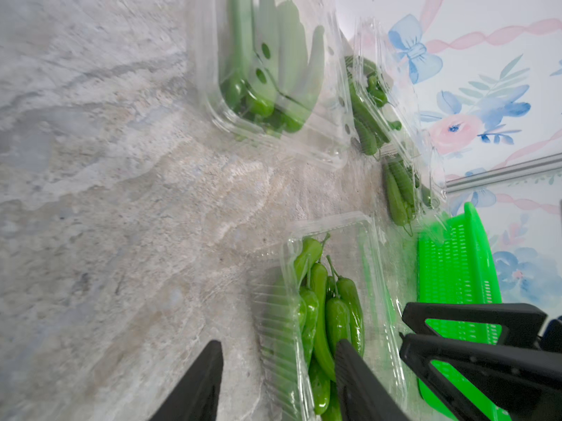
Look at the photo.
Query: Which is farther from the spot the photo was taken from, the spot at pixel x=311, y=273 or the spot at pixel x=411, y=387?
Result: The spot at pixel x=411, y=387.
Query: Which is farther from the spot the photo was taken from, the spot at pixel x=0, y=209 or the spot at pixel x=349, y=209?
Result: The spot at pixel x=349, y=209.
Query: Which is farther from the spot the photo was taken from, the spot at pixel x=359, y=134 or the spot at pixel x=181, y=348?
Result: The spot at pixel x=359, y=134.
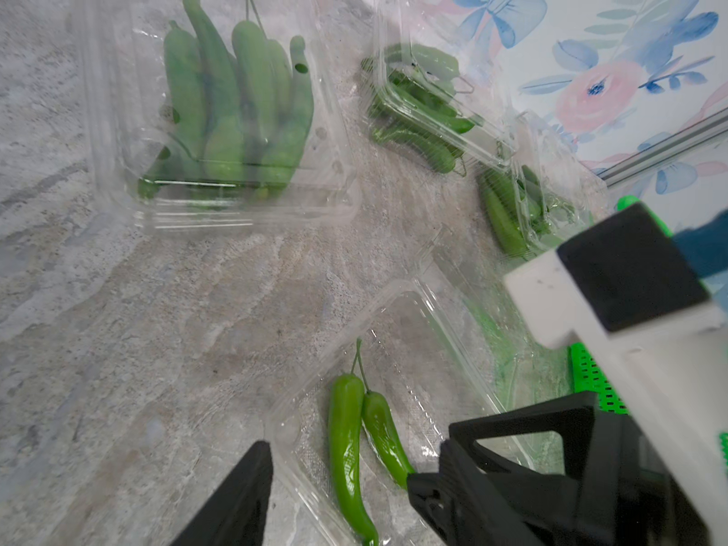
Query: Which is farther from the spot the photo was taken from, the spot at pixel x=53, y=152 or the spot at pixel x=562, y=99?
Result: The spot at pixel x=562, y=99.
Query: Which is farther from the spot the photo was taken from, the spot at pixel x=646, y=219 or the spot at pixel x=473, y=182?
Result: The spot at pixel x=473, y=182.
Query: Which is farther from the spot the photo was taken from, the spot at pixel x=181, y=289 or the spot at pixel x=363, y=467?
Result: The spot at pixel x=363, y=467.
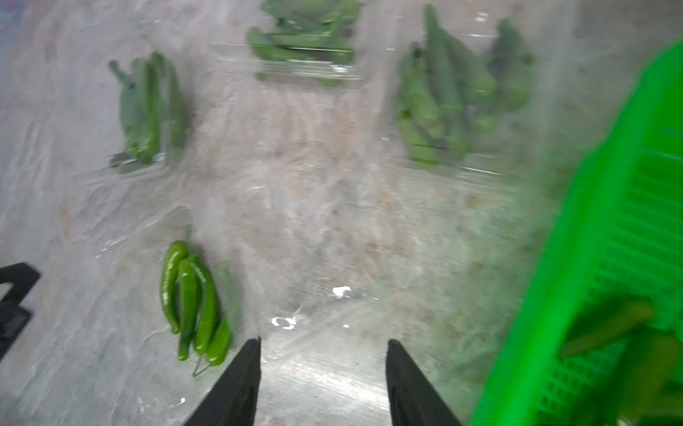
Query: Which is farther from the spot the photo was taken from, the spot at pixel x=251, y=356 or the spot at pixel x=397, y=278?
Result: The spot at pixel x=397, y=278.
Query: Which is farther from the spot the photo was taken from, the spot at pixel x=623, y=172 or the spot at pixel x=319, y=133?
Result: The spot at pixel x=319, y=133.
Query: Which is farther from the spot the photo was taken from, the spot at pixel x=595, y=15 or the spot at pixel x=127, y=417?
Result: The spot at pixel x=127, y=417.
